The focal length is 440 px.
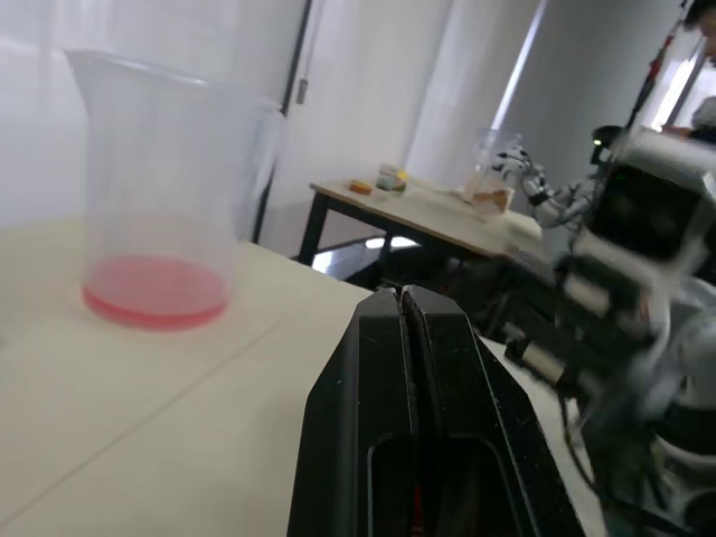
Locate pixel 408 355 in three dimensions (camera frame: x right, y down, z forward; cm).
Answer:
(0.7, 1.4, 6.8)

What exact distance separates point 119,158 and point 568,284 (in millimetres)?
401

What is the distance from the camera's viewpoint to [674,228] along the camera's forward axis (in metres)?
0.170

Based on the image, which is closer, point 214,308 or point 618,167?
point 618,167

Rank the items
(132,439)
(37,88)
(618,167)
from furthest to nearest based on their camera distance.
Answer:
(37,88) > (132,439) > (618,167)

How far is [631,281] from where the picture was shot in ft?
0.610

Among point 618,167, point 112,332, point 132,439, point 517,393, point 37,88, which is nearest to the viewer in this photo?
point 517,393

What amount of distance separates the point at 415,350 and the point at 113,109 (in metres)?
0.427

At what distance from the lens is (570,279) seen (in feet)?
0.641

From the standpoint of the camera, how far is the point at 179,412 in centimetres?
37.1

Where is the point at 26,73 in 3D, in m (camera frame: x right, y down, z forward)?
(-0.510, -0.297, 0.660)

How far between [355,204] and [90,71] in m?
0.991

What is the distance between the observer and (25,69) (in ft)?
2.157

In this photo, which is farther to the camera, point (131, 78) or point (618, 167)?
point (131, 78)

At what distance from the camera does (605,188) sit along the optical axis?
0.182 meters

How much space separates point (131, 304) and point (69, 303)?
2.93 inches

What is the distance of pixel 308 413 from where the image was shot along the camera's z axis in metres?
0.064

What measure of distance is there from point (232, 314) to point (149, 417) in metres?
0.198

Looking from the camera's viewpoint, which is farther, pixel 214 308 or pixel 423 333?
pixel 214 308

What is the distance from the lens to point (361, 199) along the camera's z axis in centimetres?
139.1

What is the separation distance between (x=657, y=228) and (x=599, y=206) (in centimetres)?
2.4

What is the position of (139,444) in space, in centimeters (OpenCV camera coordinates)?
(-16.8, 13.4, 32.8)

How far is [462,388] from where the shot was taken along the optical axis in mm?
62
